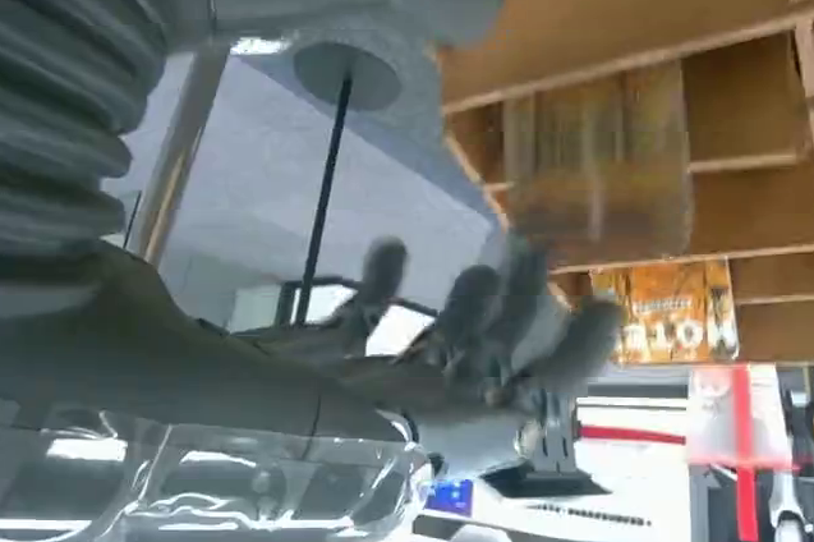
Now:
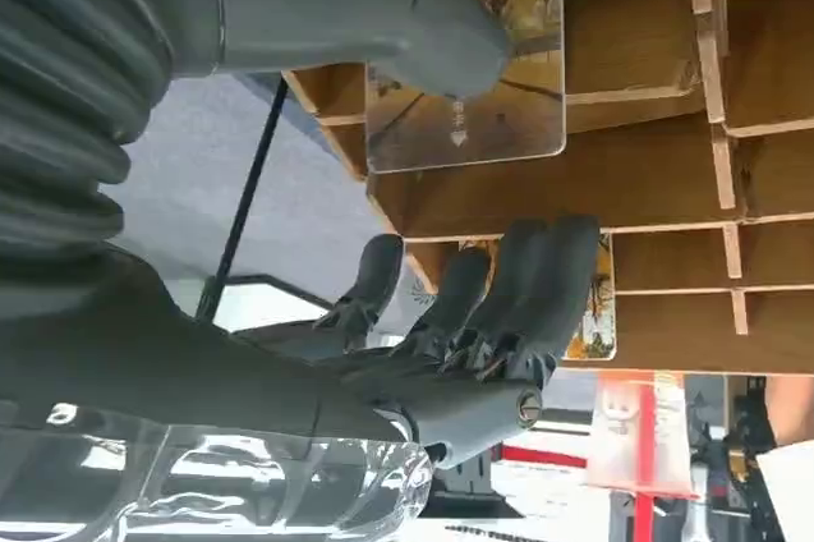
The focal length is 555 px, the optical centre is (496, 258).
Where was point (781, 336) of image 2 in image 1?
out of view
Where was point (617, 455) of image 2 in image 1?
[712, 431]
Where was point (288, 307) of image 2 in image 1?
hidden
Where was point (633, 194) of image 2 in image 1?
[749, 226]
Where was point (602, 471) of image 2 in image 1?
[699, 446]
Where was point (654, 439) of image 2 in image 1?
[750, 415]
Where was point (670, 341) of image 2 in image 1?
[783, 340]
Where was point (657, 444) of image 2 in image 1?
[753, 419]
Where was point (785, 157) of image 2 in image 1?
out of view
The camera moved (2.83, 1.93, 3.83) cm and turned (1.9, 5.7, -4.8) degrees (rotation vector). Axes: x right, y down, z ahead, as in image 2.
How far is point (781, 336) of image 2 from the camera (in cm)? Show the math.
In image 1: out of view, so can't triangulate
Estimated depth: about 17.0 cm
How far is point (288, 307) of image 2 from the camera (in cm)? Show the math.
In image 1: hidden, so can't triangulate
Estimated depth: about 295.5 cm
